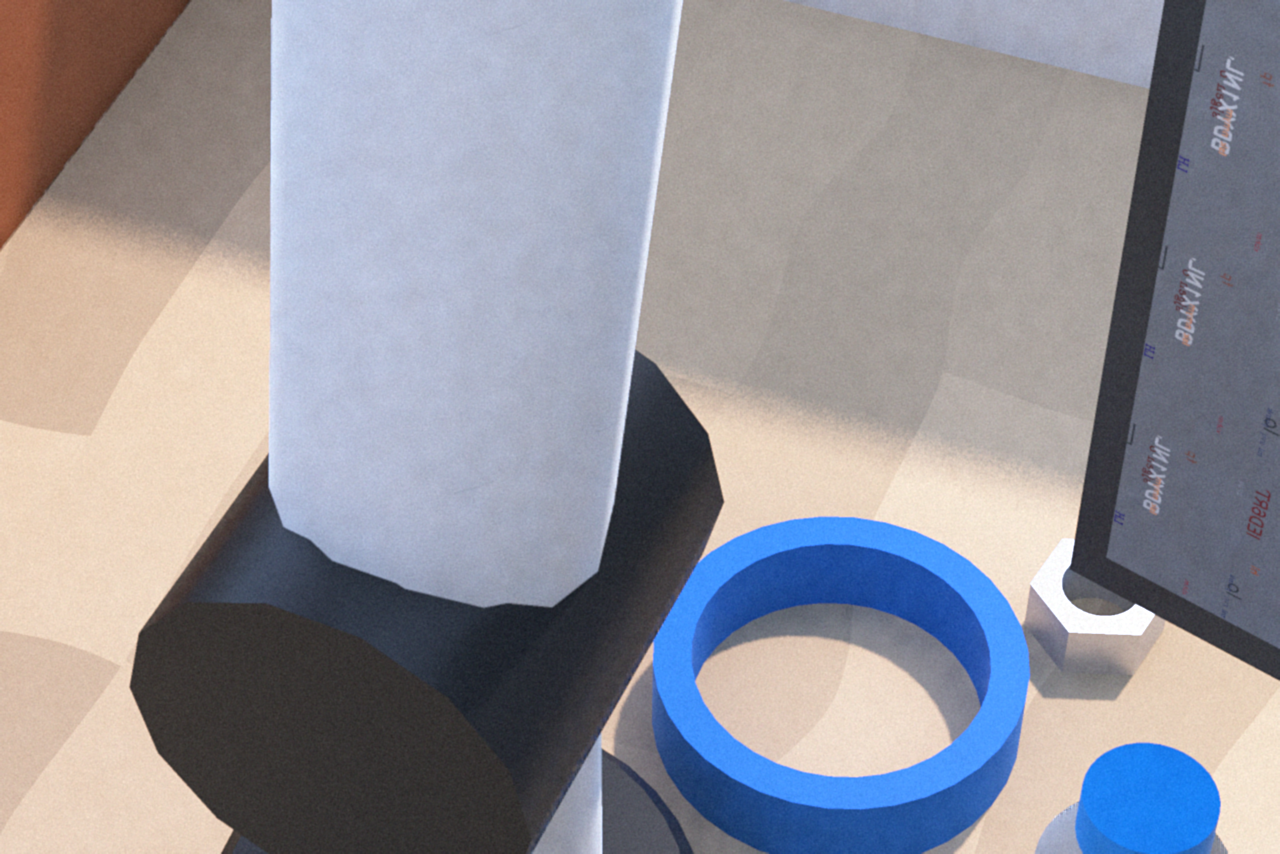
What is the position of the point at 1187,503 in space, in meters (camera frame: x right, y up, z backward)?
(0.123, -0.017, -0.691)

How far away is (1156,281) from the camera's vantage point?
0.655m

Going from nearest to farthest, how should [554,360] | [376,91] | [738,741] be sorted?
[376,91] < [554,360] < [738,741]

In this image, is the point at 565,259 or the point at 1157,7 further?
the point at 1157,7

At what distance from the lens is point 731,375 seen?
884 millimetres

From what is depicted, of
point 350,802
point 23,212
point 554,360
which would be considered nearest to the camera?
point 554,360

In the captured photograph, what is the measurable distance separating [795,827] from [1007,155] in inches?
10.85

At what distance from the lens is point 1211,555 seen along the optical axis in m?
0.697

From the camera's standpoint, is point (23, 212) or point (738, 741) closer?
point (738, 741)

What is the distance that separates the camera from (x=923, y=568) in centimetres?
80.3

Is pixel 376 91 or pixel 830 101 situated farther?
pixel 830 101

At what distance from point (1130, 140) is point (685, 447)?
14.24 inches

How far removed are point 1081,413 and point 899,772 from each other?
0.160 metres

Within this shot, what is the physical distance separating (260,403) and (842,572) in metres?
0.177

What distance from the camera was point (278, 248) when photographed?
0.549m

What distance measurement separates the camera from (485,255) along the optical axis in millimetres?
515

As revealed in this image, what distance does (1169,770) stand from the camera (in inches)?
26.47

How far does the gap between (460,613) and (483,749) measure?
0.085ft

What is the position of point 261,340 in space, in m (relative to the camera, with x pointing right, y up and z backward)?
(-0.109, 0.025, -0.892)

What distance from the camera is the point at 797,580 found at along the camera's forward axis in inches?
32.16

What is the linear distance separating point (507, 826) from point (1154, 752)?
0.160 meters

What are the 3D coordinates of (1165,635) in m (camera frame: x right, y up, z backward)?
(0.139, -0.055, -0.819)

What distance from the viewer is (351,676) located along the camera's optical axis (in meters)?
0.582
